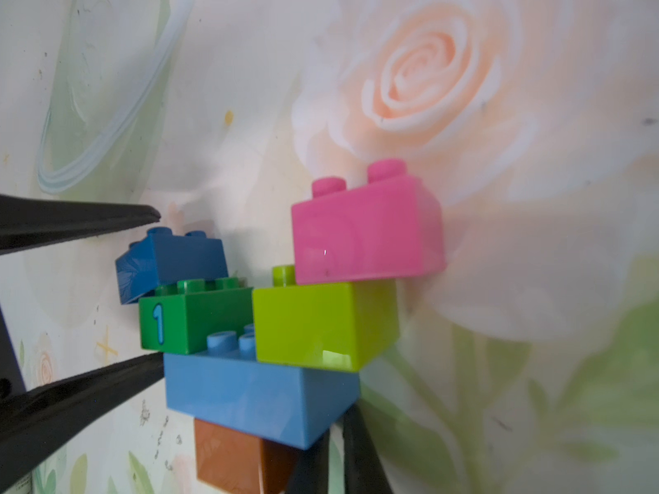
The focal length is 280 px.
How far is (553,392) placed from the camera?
0.068 meters

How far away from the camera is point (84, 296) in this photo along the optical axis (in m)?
0.221

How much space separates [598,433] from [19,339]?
1.596ft

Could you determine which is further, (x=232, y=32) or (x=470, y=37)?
(x=232, y=32)

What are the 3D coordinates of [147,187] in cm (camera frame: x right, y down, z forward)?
(-11.1, -3.4, 17.3)

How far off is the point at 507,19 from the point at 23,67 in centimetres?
45.6

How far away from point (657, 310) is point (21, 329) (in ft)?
1.614

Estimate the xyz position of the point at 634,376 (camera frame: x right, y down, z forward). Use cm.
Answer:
(6.9, 2.7, 6.0)

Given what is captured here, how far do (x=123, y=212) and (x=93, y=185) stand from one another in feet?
0.431

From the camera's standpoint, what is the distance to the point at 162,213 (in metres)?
0.164

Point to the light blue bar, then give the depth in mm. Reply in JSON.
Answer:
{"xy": [260, 397], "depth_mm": 78}

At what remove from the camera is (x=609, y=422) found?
62mm

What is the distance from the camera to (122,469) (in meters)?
0.187

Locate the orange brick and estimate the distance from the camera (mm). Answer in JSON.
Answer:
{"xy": [230, 457], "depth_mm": 85}

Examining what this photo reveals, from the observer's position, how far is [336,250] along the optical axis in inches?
2.67

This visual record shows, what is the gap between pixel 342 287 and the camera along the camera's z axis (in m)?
0.067

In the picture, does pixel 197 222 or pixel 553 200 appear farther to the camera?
pixel 197 222

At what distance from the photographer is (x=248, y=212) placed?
126 millimetres
